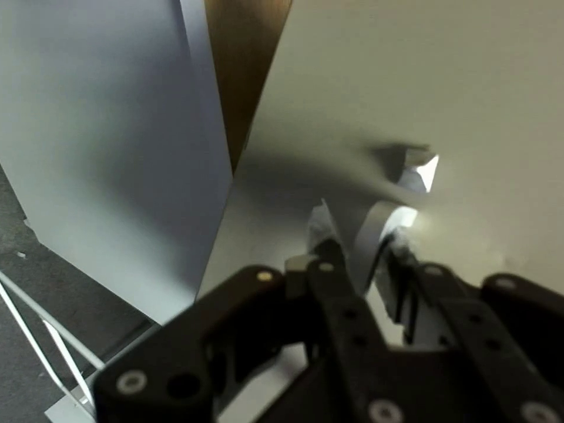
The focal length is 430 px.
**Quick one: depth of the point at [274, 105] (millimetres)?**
197 mm.

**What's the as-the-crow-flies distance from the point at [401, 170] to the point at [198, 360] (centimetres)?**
11.8 cm.

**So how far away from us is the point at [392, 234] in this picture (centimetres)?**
15.9 cm.

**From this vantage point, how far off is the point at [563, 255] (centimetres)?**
15.5 cm.

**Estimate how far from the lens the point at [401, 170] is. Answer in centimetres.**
17.5 cm.

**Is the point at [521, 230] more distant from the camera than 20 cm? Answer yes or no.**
No.

